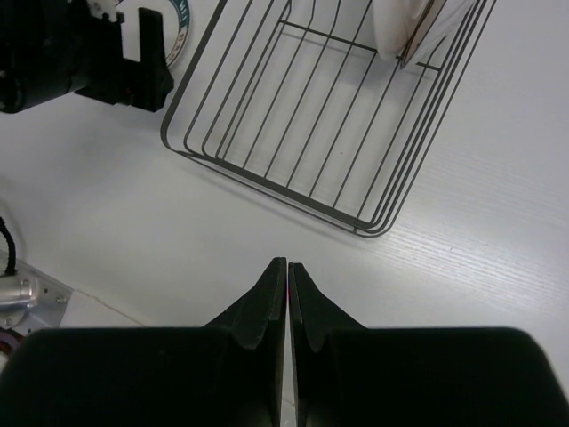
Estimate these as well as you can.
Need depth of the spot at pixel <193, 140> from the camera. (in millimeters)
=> Around 471 millimetres.
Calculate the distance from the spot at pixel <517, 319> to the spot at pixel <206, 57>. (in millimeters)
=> Around 497 millimetres.
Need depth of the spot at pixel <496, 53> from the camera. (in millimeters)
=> Around 395 millimetres.
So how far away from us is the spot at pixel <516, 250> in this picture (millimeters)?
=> Around 369 millimetres.
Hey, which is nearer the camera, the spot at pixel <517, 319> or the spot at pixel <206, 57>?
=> The spot at pixel <517, 319>.
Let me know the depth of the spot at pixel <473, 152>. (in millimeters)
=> Around 389 millimetres.
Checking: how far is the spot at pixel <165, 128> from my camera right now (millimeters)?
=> Around 370 millimetres.
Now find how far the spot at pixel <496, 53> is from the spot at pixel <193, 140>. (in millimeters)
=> Around 383 millimetres.
